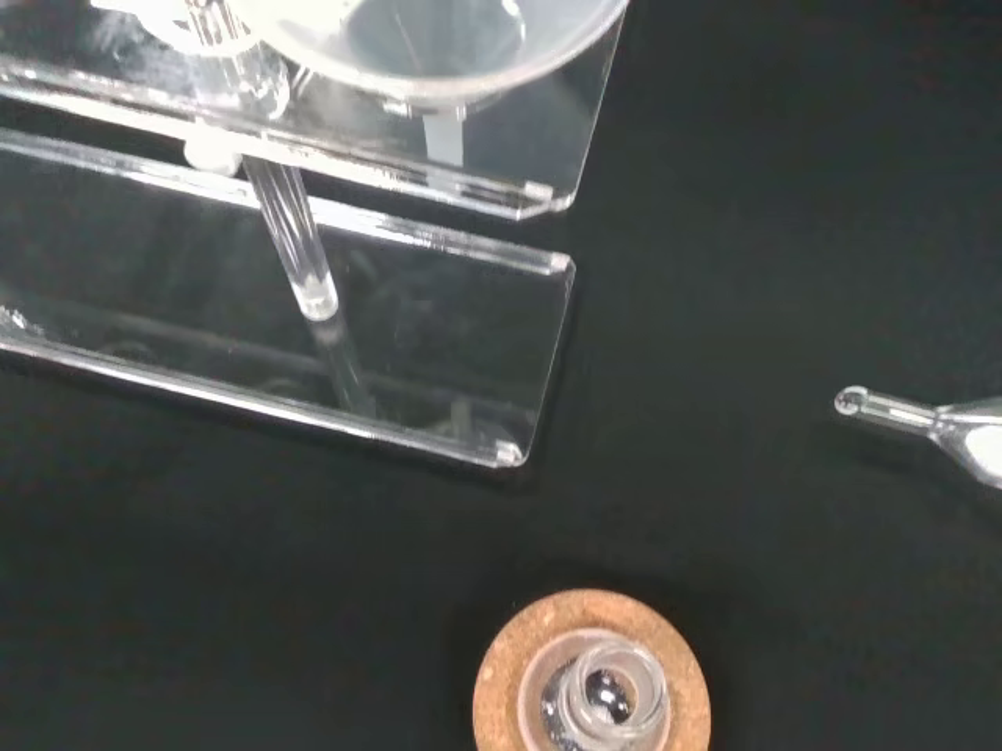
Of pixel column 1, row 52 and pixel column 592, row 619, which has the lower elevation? Pixel column 592, row 619
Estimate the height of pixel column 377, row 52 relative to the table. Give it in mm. Around 199 millimeters
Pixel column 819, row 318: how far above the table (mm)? Around 0 millimeters
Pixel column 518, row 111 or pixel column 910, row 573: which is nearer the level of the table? Pixel column 910, row 573
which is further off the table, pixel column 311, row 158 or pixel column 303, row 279 Pixel column 311, row 158
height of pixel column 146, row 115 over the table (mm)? Around 171 millimeters
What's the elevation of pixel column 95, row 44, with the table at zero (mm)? Around 176 millimeters
